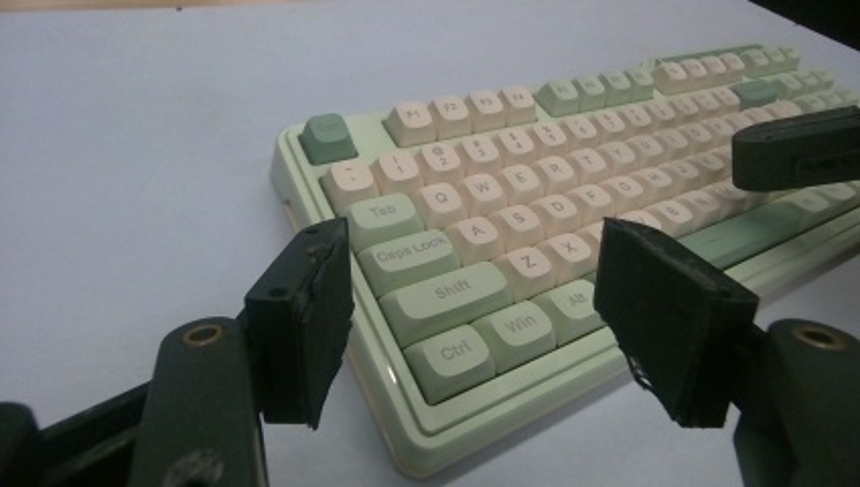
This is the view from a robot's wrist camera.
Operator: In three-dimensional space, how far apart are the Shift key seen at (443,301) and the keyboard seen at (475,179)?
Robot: approximately 6.0 cm
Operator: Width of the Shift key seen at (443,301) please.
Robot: approximately 1.7 cm
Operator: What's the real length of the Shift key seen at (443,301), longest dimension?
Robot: approximately 4.0 cm
